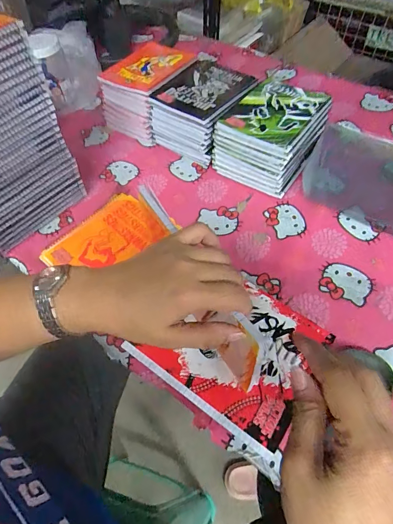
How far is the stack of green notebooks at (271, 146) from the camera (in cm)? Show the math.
Edges: (288, 84), (244, 185)
Actual span: about 22.8 cm
Apparent span = sqrt((288 - 244)^2 + (185 - 84)^2) = 110 px
Focal length: about 330 px
Depth = focal length * actual span / apparent span = 330 * 22.8 / 110 = 68.4 cm
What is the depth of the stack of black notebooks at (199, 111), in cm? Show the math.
Edges: (218, 64), (168, 149)
Actual span: about 22.4 cm
Apparent span = sqrt((218 - 168)^2 + (149 - 64)^2) = 99 px
Depth = focal length * actual span / apparent span = 330 * 22.4 / 99 = 74.7 cm
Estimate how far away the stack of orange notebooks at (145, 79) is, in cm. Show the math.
Edges: (159, 44), (117, 131)
Actual span: about 23.9 cm
Apparent span = sqrt((159 - 117)^2 + (131 - 44)^2) = 97 px
Depth = focal length * actual span / apparent span = 330 * 23.9 / 97 = 81.3 cm
